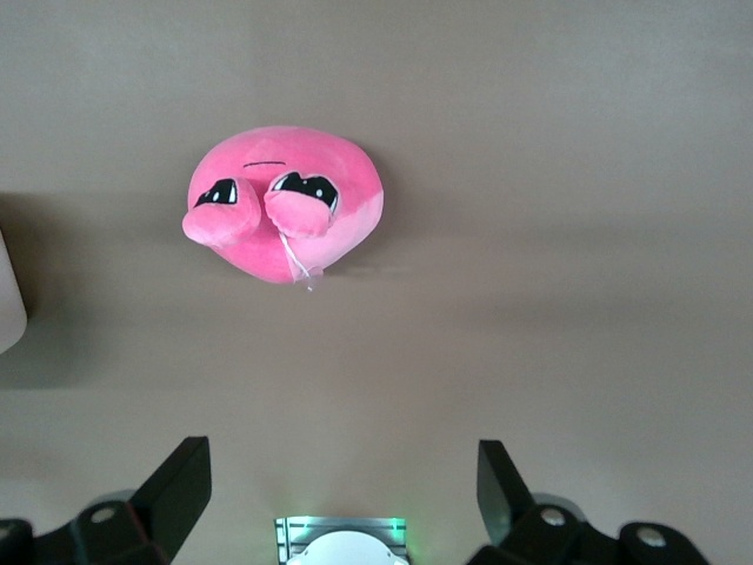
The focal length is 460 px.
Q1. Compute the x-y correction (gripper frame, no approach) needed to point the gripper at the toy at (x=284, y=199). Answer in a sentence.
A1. Move the gripper 6 cm left and 10 cm up.

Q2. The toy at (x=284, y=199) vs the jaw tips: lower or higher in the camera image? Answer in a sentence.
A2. In the camera image, the toy at (x=284, y=199) appears higher than the jaw tips.

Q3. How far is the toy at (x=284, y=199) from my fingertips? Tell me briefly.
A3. About 21 cm straight-line.

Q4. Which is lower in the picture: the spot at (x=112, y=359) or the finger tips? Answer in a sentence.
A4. The finger tips are lower in the picture.

